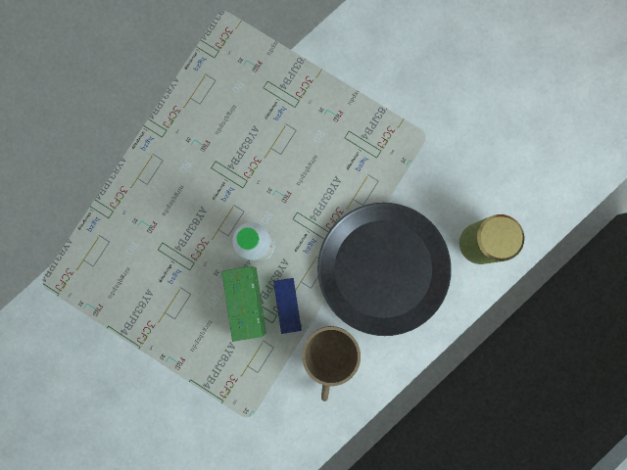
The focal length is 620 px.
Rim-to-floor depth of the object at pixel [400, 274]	1.4 cm
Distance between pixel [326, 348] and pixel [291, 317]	7.4 cm
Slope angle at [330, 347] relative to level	0 deg
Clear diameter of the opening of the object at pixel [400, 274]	20.3 cm
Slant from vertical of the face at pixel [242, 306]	90 deg
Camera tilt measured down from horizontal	85 deg
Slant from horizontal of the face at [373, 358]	0 deg
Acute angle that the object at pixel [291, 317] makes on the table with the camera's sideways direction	81 deg
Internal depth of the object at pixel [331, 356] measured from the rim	7.6 cm
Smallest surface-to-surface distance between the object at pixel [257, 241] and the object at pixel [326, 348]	13.2 cm
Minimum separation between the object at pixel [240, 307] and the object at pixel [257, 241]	0.8 cm
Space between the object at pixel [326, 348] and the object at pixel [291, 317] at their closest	1.7 cm
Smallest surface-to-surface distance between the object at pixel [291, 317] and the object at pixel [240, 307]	2.4 cm
